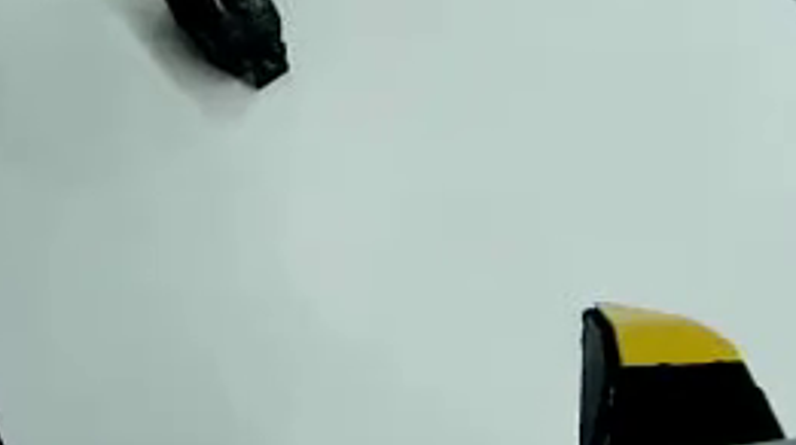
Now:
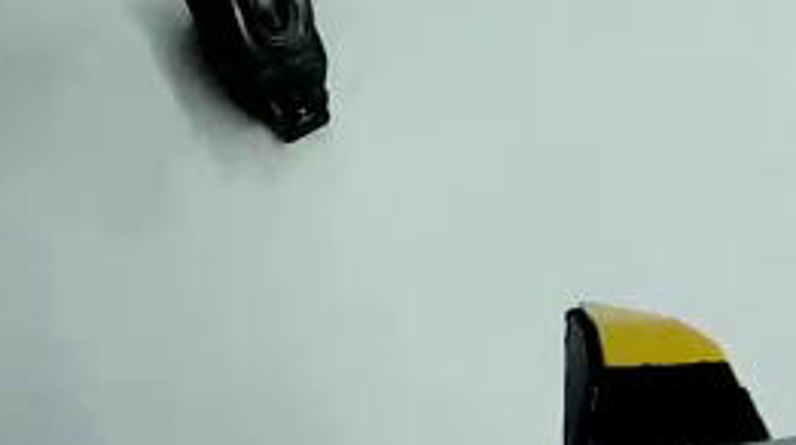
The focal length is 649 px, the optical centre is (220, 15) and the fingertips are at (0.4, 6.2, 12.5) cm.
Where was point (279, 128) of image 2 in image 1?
[250, 78]
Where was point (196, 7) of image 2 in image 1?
out of view
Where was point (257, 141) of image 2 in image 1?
[233, 91]
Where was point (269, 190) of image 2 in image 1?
[249, 136]
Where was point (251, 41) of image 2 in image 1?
[222, 7]
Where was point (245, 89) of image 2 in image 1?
[220, 50]
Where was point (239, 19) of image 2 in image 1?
out of view
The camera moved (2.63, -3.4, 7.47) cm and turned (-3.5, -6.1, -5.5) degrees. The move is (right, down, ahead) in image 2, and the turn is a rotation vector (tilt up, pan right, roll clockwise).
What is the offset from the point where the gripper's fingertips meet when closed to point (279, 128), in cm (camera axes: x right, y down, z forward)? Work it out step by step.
Same point in image 1: (250, 78)
Lens distortion: small
With the camera's turn undone = (250, 78) rotated by (3.5, 6.1, 5.5) degrees = (315, 45)
Shift in y = 45 - 128 = -83 px
Pixels from centre = 45 - 15 = 30 px
Depth = (focal length * move down - pixels from centre * move ahead) / shift = (649 * (-3.4) - 30 * 7.47) / (-83) = (-2206.6 - 224.1) / (-83) = -2430.7 / (-83) = 29.3 cm
Right of the camera = (x - centre x) * depth / focal length = (279 - 220) * 29.3 / 649 = 2.7 cm
Down from the camera = (y - centre y) * depth / focal length = (128 - 15) * 29.3 / 649 = 5.1 cm
From the fingertips = (right, down, depth) - fingertips = (2.7, 5.1, 29.3) - (0.4, 6.2, 12.5) = (2.3, -1.1, 16.8) cm
If I closed now, would that point be between the fingertips? no
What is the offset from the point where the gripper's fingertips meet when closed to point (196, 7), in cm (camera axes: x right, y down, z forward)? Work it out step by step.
Same point in image 1: out of view, so can't triangulate
Depth by eye: about 29.9 cm
Right of the camera = (x - centre x) * depth / focal length = (196 - 220) * 29.9 / 649 = -1.1 cm
Down from the camera = (y - centre y) * depth / focal length = (7 - 15) * 29.9 / 649 = -0.4 cm
From the fingertips = (right, down, depth) - fingertips = (-1.1, -0.4, 29.9) - (0.4, 6.2, 12.5) = (-1.5, -6.6, 17.4) cm
If I closed now, would that point be between the fingertips? no
